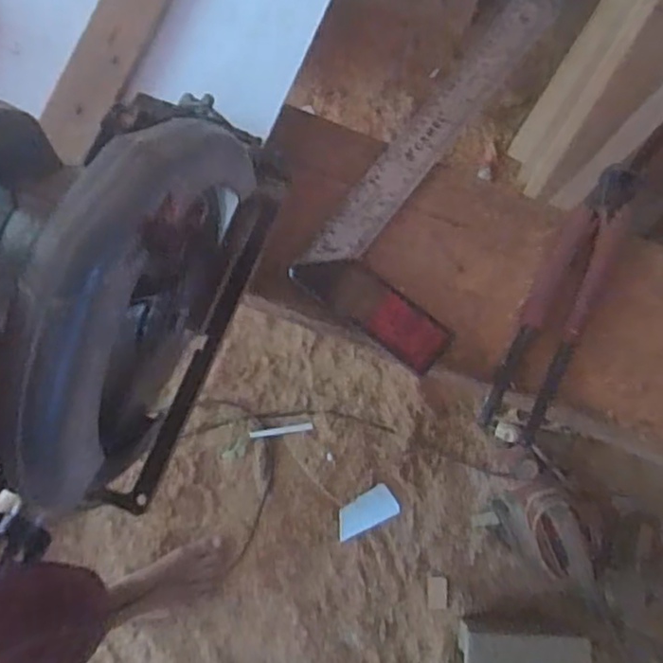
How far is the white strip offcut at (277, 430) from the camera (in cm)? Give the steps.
Edges: (248, 435), (313, 426)
True span ~ 11.6 cm
Span in the image = sqrt((313 - 248)**2 + (435 - 426)**2) = 66 px
Focal length ~ 660 px
Depth = focal length * true span / span in the image = 660 * 11.6 / 66 = 116.0 cm
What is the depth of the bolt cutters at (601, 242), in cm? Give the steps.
Edges: (636, 173), (520, 443)
True span ~ 21.6 cm
Span in the image = sqrt((636 - 520)**2 + (443 - 173)**2) = 294 px
Depth = focal length * true span / span in the image = 660 * 21.6 / 294 = 48.5 cm
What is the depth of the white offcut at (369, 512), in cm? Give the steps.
Edges: (338, 536), (399, 503)
True span ~ 12.0 cm
Span in the image = sqrt((399 - 338)**2 + (536 - 503)**2) = 69 px
Depth = focal length * true span / span in the image = 660 * 12.0 / 69 = 114.8 cm
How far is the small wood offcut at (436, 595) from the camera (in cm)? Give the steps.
Edges: (437, 576), (437, 610)
True span ~ 5.9 cm
Span in the image = 610 - 576 = 34 px
Depth = focal length * true span / span in the image = 660 * 5.9 / 34 = 114.5 cm
